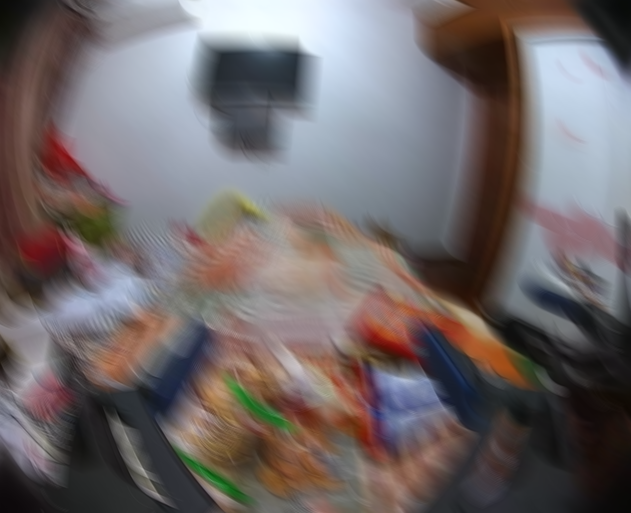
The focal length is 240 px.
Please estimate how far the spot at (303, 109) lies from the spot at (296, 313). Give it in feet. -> It comes to 5.2 feet.
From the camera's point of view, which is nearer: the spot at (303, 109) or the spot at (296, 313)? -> Should be the spot at (296, 313).
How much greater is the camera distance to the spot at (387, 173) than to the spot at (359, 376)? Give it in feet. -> Around 5.4 feet, I think.
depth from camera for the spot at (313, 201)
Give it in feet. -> It's roughly 5.9 feet from the lens.
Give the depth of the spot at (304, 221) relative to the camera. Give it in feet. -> I'd estimate 2.8 feet.
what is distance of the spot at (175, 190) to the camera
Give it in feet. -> I'd say 4.8 feet.
